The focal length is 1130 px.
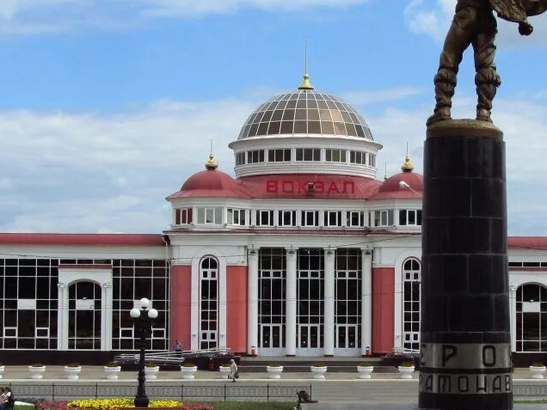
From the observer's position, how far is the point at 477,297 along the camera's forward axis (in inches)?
780

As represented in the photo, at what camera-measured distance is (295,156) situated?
2523 inches

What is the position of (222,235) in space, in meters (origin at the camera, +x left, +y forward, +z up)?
(2.63, 58.40, -1.60)

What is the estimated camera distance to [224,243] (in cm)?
5852

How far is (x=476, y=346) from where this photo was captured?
19.8m

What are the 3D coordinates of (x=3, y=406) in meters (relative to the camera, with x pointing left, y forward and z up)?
(6.84, 28.74, -5.12)

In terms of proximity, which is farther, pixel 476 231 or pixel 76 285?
pixel 76 285

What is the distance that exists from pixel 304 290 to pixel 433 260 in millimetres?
39639

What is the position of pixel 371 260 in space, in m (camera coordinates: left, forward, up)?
(-5.15, 59.09, -2.92)

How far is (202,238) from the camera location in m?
58.4

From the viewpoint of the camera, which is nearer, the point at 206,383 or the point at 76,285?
the point at 206,383

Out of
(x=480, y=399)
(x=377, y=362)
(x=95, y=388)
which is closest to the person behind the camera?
(x=480, y=399)

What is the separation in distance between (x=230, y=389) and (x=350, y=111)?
29696 millimetres

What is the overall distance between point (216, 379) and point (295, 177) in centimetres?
1713

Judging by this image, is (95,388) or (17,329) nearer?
(95,388)

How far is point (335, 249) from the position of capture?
59.4 m

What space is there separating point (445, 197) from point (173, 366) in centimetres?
3655

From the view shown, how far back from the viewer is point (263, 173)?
64.5 m

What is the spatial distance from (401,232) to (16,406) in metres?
29.7

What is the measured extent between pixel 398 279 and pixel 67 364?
17.6m

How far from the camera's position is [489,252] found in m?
20.0

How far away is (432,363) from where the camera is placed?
20042mm

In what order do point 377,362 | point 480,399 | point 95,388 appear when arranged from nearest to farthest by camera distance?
point 480,399 → point 95,388 → point 377,362
